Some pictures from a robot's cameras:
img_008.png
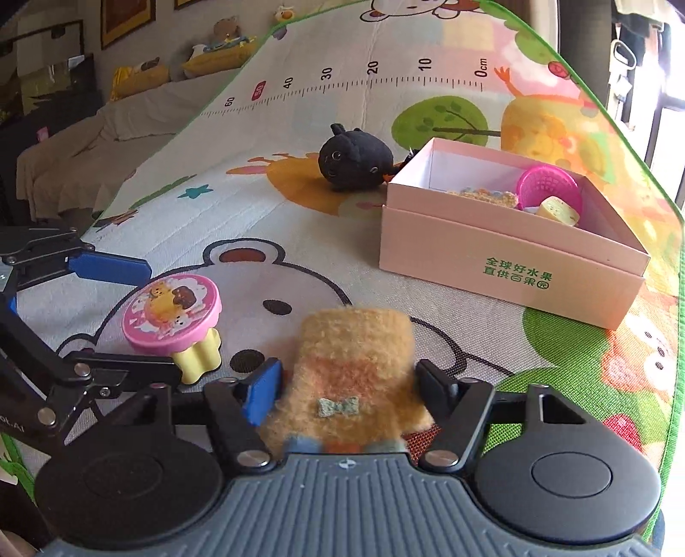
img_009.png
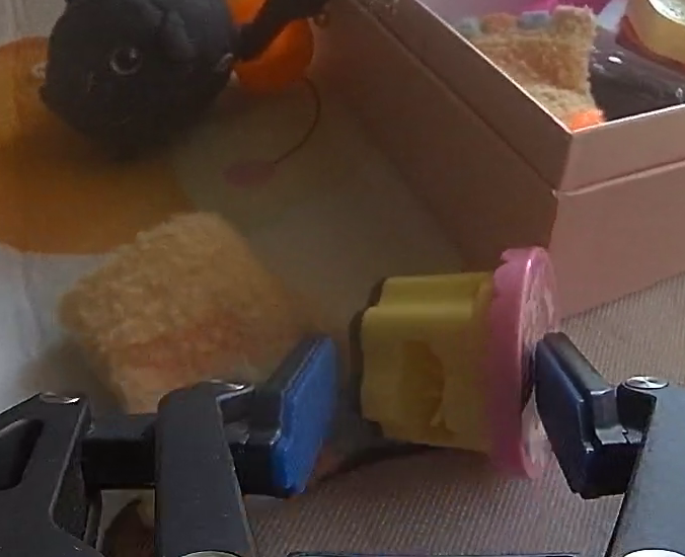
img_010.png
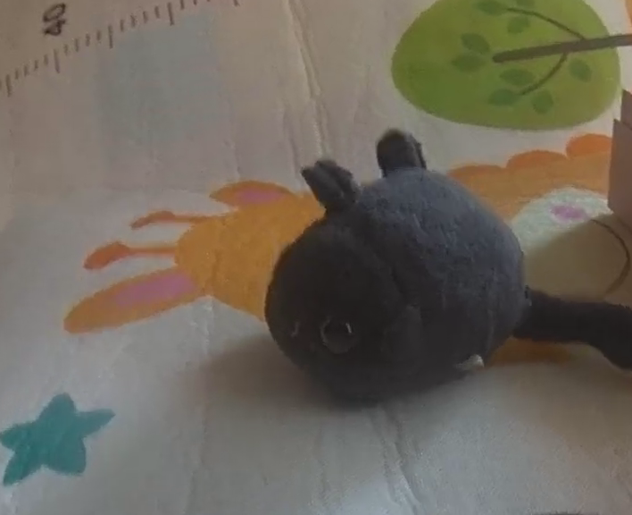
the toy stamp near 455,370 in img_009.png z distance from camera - 15.0 cm
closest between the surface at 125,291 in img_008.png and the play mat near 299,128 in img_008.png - the surface at 125,291 in img_008.png
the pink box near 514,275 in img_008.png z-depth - 19.4 cm
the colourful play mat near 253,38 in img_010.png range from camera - 47.2 cm
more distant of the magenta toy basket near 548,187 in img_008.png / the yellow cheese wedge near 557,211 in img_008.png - the magenta toy basket
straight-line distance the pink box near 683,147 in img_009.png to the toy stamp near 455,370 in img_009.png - 10.2 cm
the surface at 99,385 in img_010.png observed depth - 24.1 cm
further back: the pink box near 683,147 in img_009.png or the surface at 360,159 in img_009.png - the surface at 360,159 in img_009.png
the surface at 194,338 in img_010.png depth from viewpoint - 26.2 cm
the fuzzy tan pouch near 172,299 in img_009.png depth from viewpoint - 20.6 cm
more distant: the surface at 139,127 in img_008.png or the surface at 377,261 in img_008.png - the surface at 139,127 in img_008.png
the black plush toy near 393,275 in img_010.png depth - 19.2 cm
